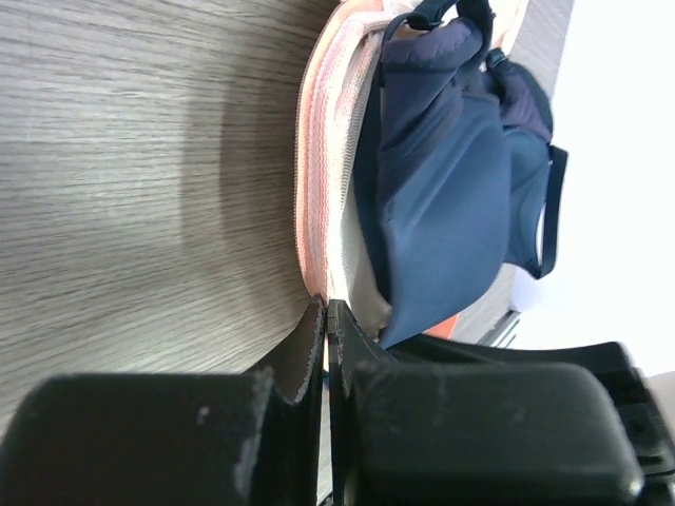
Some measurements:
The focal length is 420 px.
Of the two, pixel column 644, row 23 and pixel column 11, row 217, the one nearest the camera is pixel column 11, row 217.
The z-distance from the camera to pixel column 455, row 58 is 0.16m.
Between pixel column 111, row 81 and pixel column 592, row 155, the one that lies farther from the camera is pixel column 592, row 155.
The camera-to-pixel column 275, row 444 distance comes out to 0.04m.
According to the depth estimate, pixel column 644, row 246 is 0.59m from the camera.
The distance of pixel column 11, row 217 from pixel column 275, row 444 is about 0.10m.
